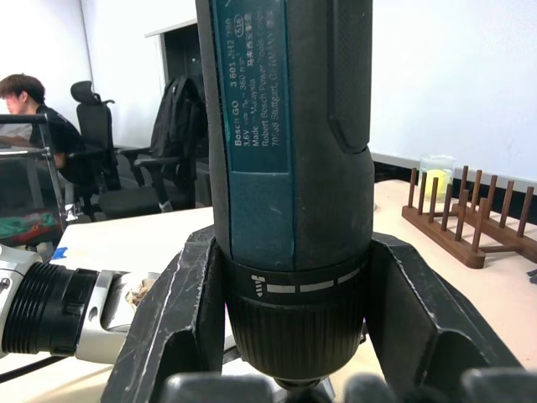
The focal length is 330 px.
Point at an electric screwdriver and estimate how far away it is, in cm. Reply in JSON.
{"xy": [286, 62], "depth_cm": 5.9}
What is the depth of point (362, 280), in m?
0.079
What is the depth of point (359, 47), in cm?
6.3
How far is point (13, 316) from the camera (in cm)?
19.6
